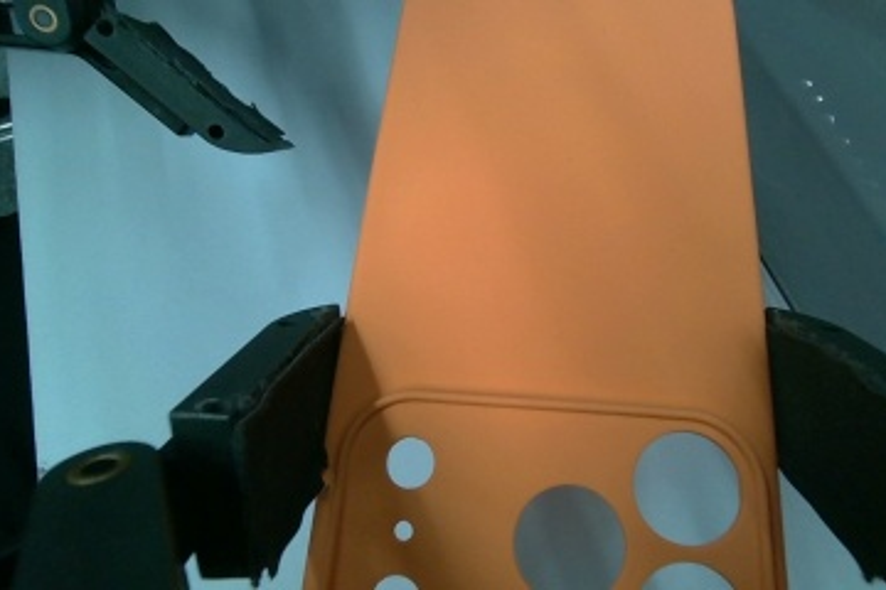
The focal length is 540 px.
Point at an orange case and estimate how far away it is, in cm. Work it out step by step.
Position in the image: (554, 338)
Endpoints: (350, 295), (759, 295)
Size in the image = 759 − 350 = 409 px
Physical size ≈ 6.5 cm
Distance from the camera = focal length × physical size ÷ size in the image = 540 × 6.5 ÷ 409 = 8.6 cm
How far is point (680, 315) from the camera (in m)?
0.083
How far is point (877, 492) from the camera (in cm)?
6.0
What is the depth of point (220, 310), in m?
0.178
